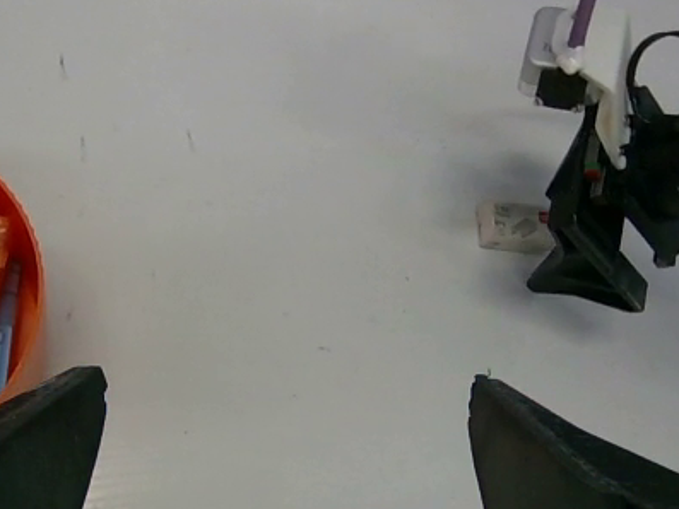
Operator: Give me the depth of the spot at (192, 233).
Options: 3.8 inches | 15.3 inches | 6.1 inches | 9.7 inches
Robot: 15.3 inches
Operator: Give me the depth of the spot at (45, 484).
Options: 4.4 inches | 2.3 inches
Robot: 4.4 inches
Operator: Give me the depth of the spot at (151, 402).
Options: 13.4 inches | 6.6 inches
Robot: 13.4 inches
Operator: Give me the depth of the spot at (661, 385).
Options: 10.9 inches | 18.7 inches | 6.3 inches | 32.1 inches
Robot: 18.7 inches
Operator: Give me the depth of the spot at (382, 103).
Options: 19.0 inches | 11.8 inches
Robot: 19.0 inches
Operator: Give me the depth of the spot at (662, 156).
Options: 75.5 inches | 43.3 inches | 24.8 inches | 14.2 inches
Robot: 14.2 inches
